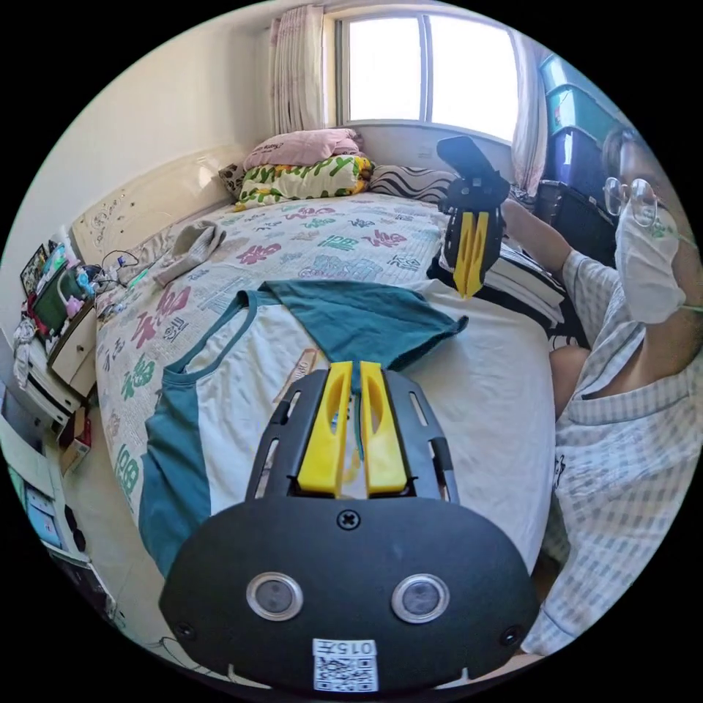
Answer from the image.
Prompt: Which is closer to where the photo was taken from, point (512, 472) or point (276, 272)?
Response: Point (512, 472).

Prompt: Please determine how far apart point (185, 281) and point (265, 306) are. I need it in millimetres.
Response: 358 mm.

Prompt: Check the photo: how much farther is point (265, 306) than point (320, 473)? I need it in millimetres.
Response: 273 mm.

Prompt: Is it the case that point (454, 344) lies farther from the camera than point (257, 203)?
Response: No.

Prompt: Estimate depth: point (185, 281). I need it in millimetres.
Response: 436 mm.

